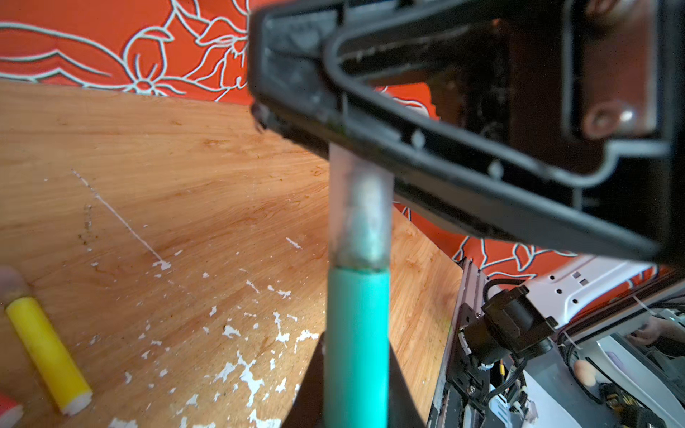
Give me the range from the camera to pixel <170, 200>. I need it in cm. 34.7 cm
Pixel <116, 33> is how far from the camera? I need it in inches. 16.6 in
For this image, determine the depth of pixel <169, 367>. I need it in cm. 22.9 cm
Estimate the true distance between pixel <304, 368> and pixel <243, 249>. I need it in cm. 16.9 cm
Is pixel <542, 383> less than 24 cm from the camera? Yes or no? No
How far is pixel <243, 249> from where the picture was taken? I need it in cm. 35.2 cm
